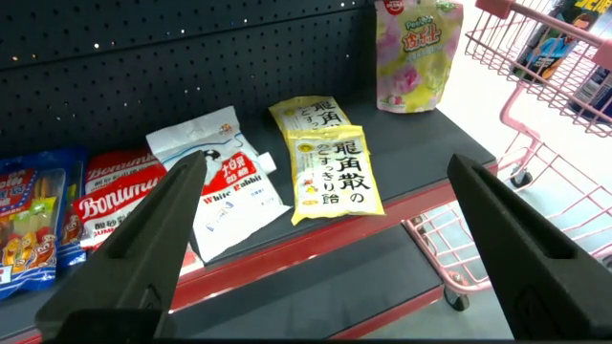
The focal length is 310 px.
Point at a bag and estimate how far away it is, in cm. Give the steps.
Pixel: (417, 27)
Opposite edges: (377, 56), (452, 56)
Apparent size = 452 - 377 = 75 px
True size ≈ 14.6 cm
Depth = focal length × true size / apparent size = 310 × 14.6 / 75 = 60.3 cm
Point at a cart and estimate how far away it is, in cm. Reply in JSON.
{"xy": [585, 219], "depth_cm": 115.3}
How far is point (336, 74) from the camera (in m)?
0.63
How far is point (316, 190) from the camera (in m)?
0.46
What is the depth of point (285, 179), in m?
0.49
